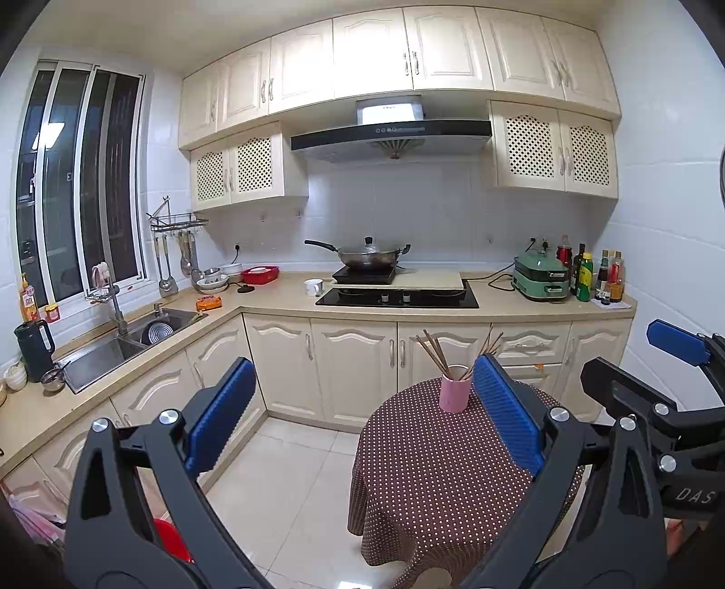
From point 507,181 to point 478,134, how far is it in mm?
300

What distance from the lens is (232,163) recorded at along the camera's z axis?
143.4 centimetres

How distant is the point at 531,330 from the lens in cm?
102.7

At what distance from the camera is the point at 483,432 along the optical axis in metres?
0.561

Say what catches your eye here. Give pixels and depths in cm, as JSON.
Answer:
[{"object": "hob", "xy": [364, 276], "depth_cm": 132.3}, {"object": "sink", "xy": [136, 337], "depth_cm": 95.4}, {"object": "brown dotted cloth", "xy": [435, 476], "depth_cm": 45.9}, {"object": "pink cup", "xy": [456, 393], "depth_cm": 63.5}, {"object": "green cooker", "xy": [542, 276], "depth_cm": 108.7}, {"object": "white mug", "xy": [314, 286], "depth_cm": 140.3}]

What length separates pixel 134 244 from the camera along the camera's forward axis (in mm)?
1217

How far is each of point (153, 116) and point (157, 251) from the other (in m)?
0.860

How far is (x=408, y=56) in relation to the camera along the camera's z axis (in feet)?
3.159

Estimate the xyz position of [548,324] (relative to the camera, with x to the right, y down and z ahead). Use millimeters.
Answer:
(789, 190, 1002)

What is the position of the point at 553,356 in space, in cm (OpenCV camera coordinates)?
(85.8, 35.0, 102.8)

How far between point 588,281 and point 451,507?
1203 millimetres

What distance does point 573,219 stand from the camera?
131.4 cm

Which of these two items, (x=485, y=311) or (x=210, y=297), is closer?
(x=485, y=311)

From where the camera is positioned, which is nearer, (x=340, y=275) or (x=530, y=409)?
(x=530, y=409)

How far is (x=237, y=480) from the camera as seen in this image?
3.358 feet

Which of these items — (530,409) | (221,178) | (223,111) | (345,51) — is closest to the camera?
(530,409)

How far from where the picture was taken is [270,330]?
133.2 cm

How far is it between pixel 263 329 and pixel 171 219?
92.7 centimetres
